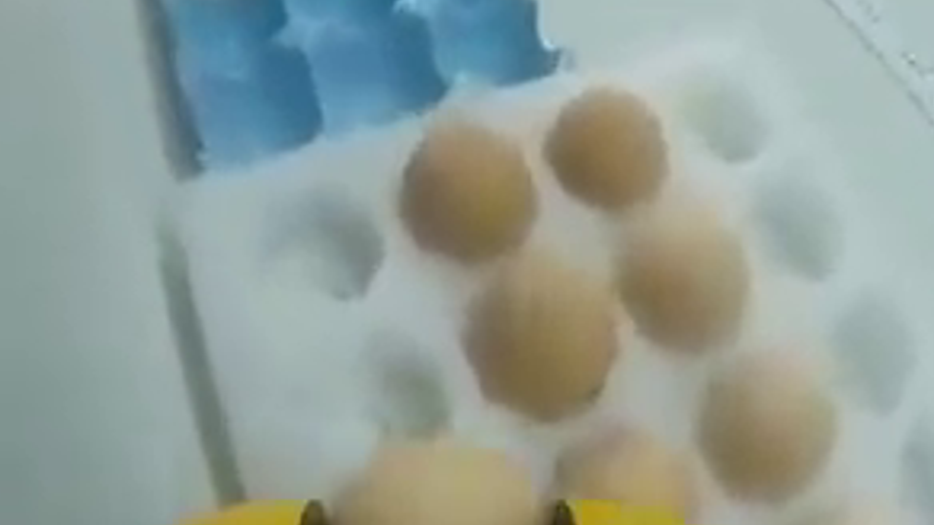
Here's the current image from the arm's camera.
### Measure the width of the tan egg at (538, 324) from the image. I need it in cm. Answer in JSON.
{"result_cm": 4.4}

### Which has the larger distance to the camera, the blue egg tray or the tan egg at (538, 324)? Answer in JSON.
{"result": "blue egg tray"}

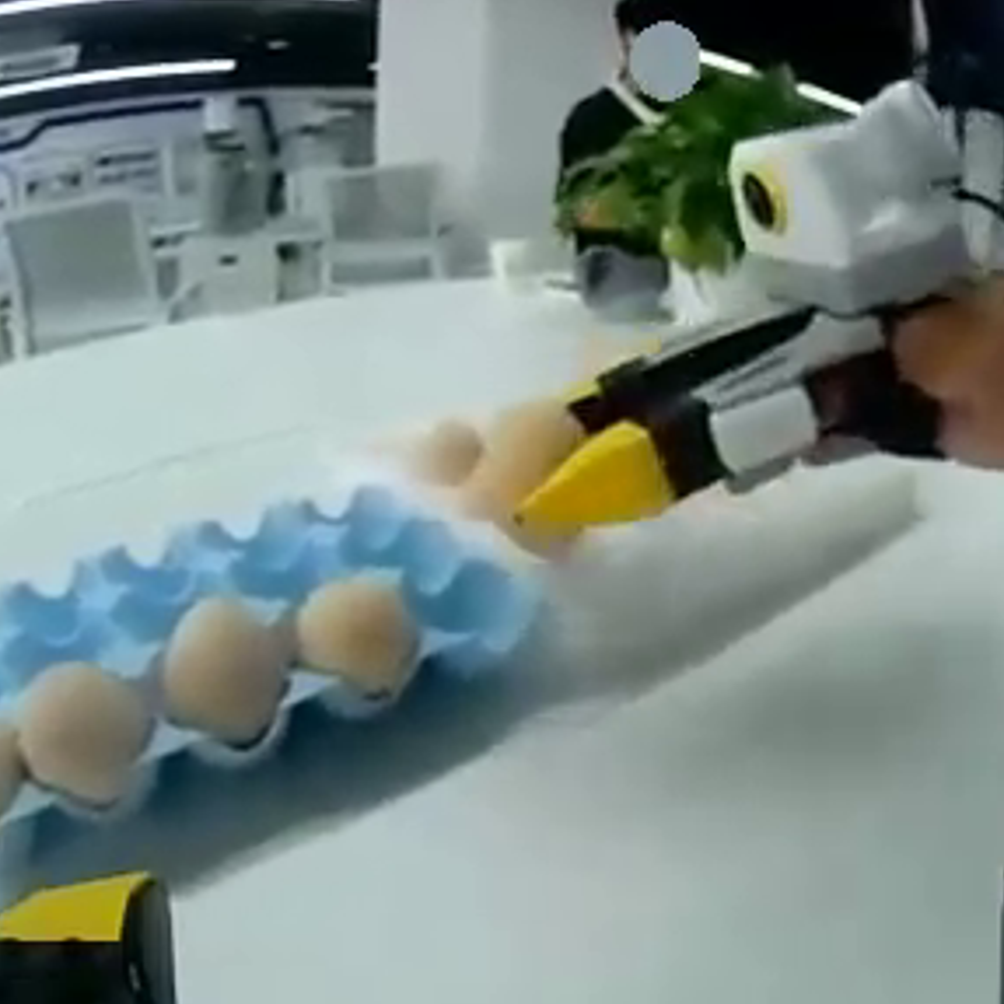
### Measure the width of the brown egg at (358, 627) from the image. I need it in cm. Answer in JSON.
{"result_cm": 3.8}

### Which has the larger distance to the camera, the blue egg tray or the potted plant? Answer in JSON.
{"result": "potted plant"}

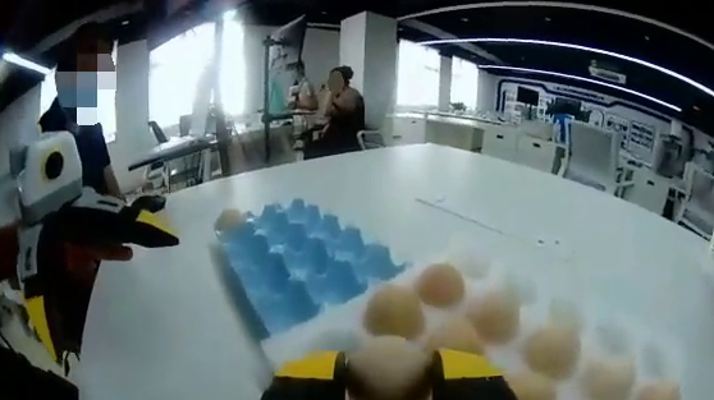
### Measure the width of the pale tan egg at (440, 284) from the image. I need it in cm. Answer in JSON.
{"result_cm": 3.9}

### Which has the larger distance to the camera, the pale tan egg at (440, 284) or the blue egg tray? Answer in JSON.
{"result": "blue egg tray"}

